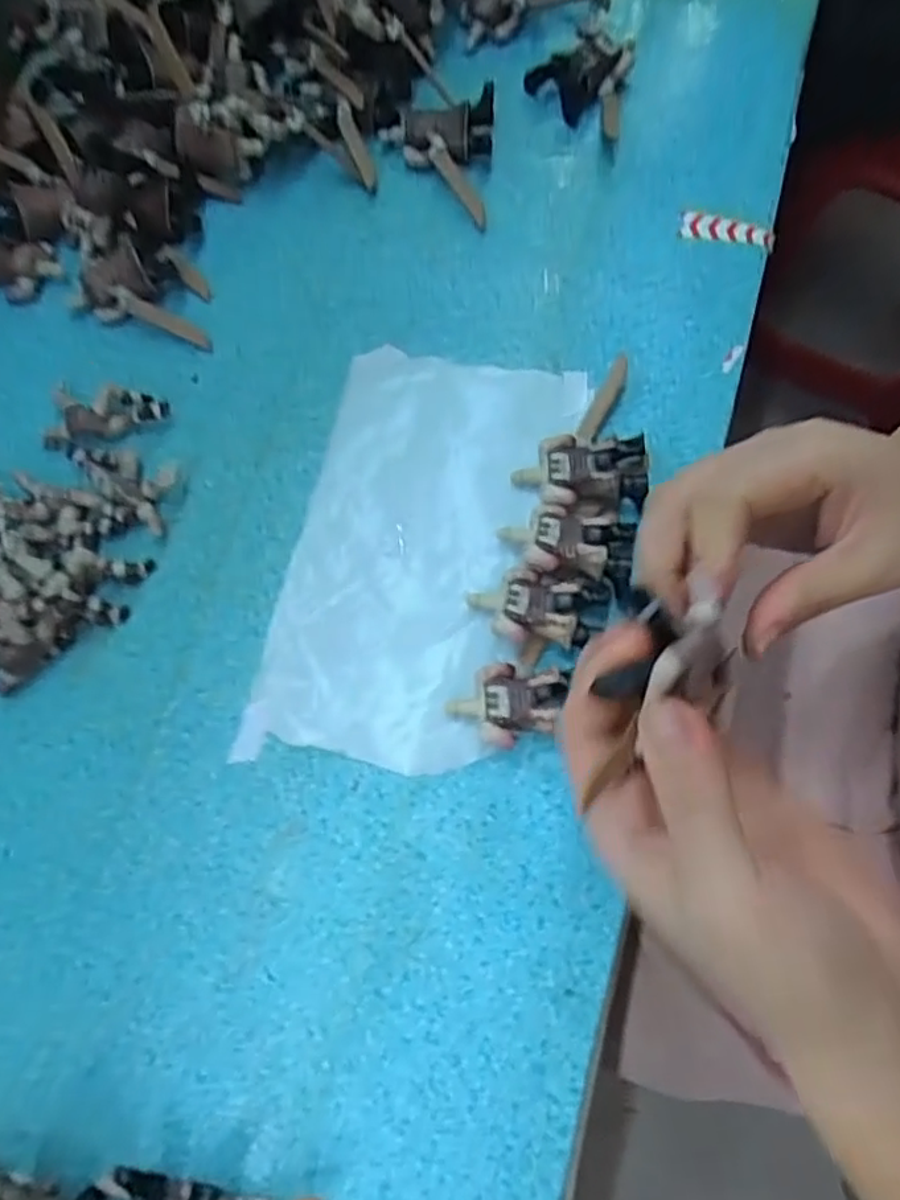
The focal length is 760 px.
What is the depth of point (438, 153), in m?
0.402
